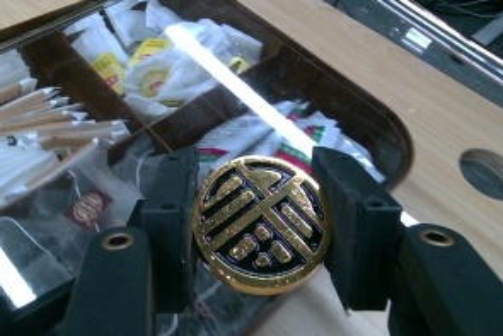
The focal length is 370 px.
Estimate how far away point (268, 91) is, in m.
0.268
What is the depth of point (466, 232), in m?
0.263
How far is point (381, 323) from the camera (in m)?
0.222
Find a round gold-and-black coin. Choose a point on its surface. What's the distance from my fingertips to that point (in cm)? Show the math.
Where the fingertips would meet: pixel (253, 171), depth ≈ 11.2 cm
Round gold-and-black coin: pixel (261, 225), depth ≈ 8.6 cm
Ahead = object depth − fingertip depth = 8.6 − 11.2 = -2.6 cm
Right of the fingertips ≈ 0.0 cm
Down from the fingertips ≈ 1.1 cm
Total distance = √(ahead² + right² + down²) = √((-2.6)² + 0.0² + 1.1²) = 2.8 cm
